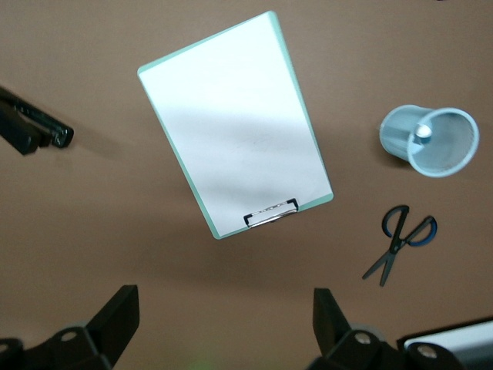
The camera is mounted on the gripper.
If the robot shifts sideways to the camera's right, does it go toward or away from the scissors near (397, 243)? -> toward
From the camera's angle, does the scissors near (397, 243) head right if it's pushed at the black stapler near (26, 126)? -> no
